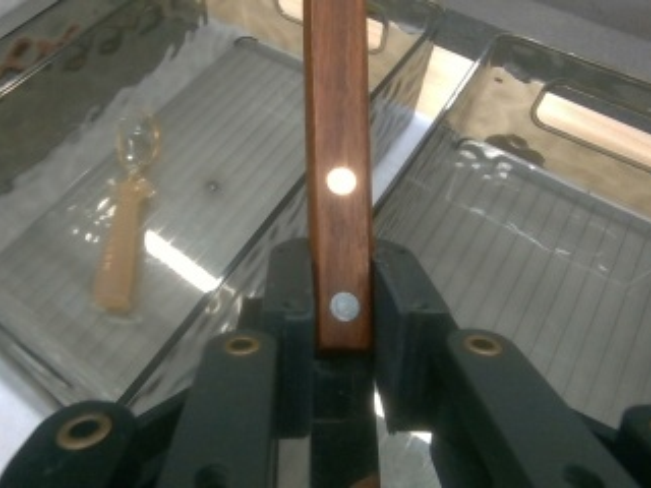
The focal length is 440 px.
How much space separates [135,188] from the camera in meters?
0.257

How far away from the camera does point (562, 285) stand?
9.80 inches

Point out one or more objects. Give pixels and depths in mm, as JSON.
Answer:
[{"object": "wooden handle", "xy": [336, 153], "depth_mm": 87}]

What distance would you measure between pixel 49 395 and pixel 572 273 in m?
0.282

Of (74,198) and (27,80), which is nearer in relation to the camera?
(27,80)

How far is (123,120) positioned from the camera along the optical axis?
0.279 metres

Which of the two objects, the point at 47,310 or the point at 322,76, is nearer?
the point at 322,76

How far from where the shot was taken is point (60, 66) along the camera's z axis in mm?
226

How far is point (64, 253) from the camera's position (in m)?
0.244

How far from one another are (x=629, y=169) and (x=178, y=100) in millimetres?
282

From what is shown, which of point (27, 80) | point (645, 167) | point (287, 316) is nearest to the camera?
point (287, 316)

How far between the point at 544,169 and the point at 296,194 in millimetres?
181

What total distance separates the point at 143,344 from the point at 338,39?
189 mm

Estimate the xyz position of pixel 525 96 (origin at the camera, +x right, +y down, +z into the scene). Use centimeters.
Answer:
(11.4, -8.4, 25.9)

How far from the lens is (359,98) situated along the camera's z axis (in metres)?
0.087

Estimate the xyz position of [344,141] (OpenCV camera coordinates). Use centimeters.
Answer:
(0.4, -2.0, 8.7)

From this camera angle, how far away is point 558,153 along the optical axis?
271 mm

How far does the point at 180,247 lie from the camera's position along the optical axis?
0.817 ft
